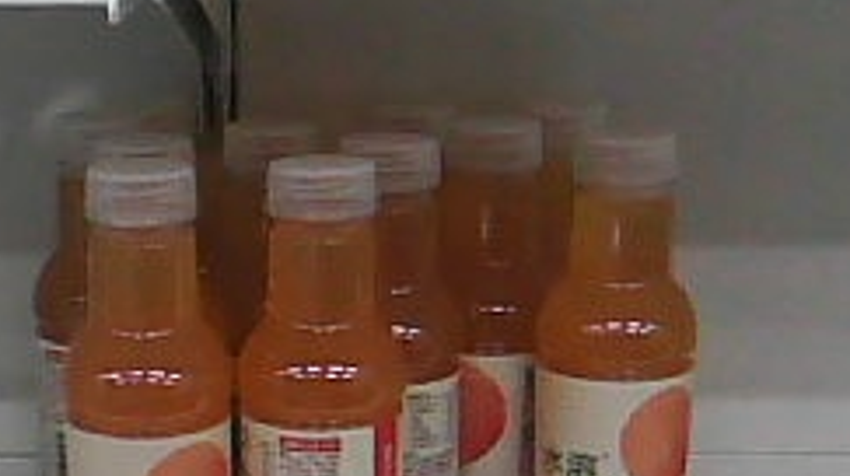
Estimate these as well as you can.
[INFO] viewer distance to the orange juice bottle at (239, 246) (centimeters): 65.2
